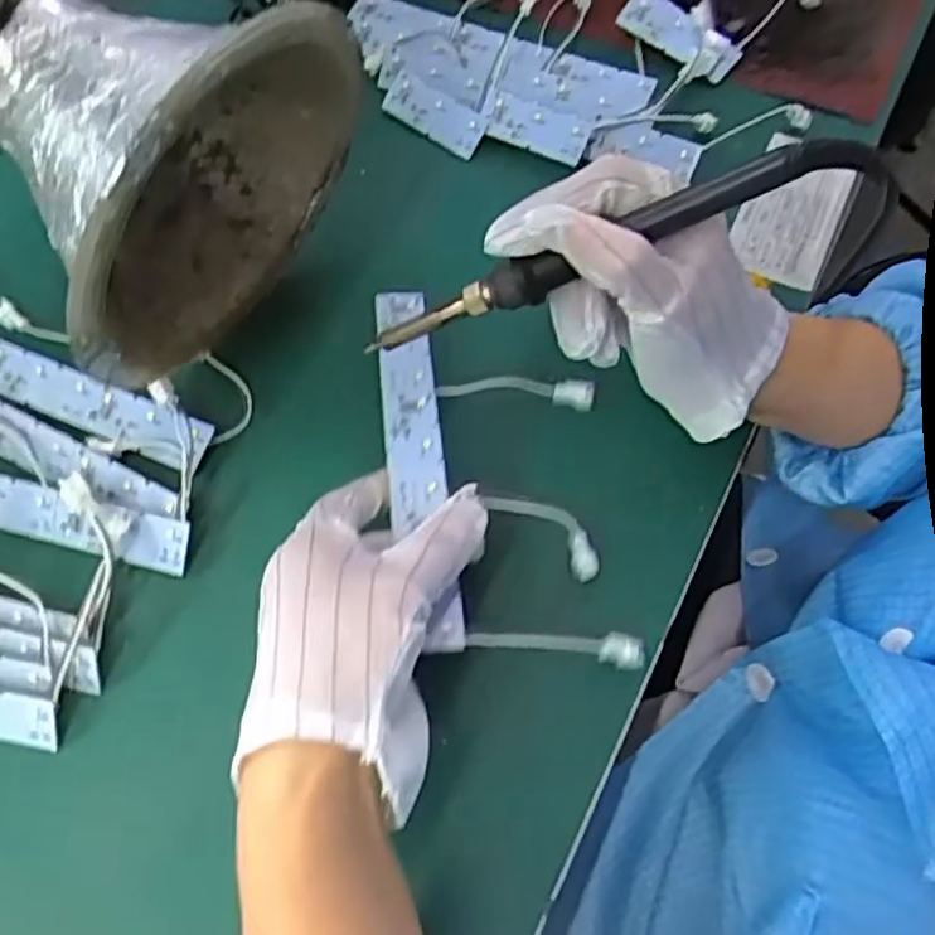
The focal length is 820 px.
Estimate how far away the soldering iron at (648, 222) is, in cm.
31.6
